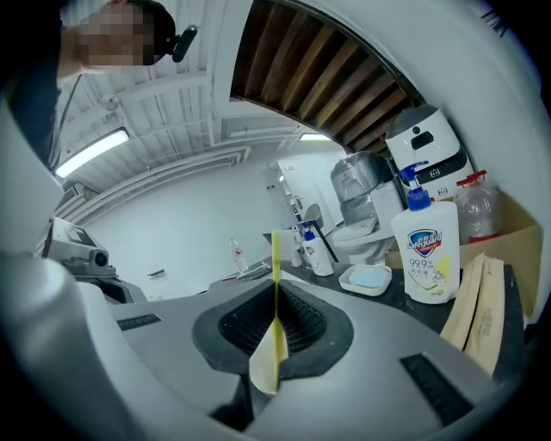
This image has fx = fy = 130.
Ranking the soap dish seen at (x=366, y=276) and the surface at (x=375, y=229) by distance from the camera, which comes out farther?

surface at (x=375, y=229)

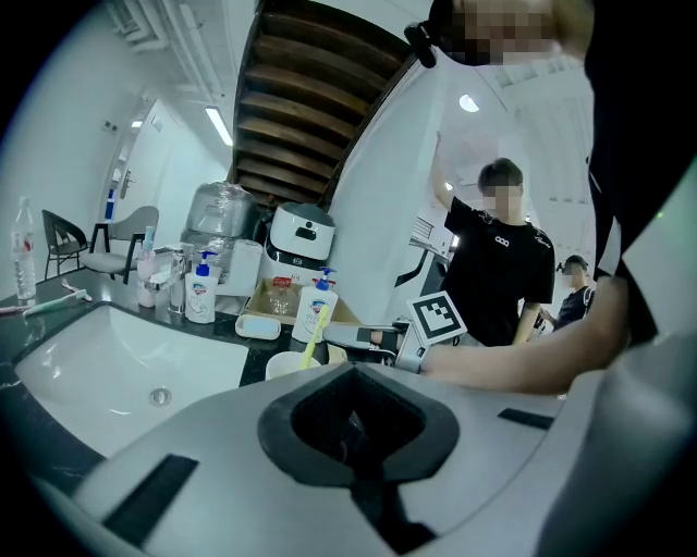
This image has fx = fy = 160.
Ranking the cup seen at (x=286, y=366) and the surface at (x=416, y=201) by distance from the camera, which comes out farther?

surface at (x=416, y=201)

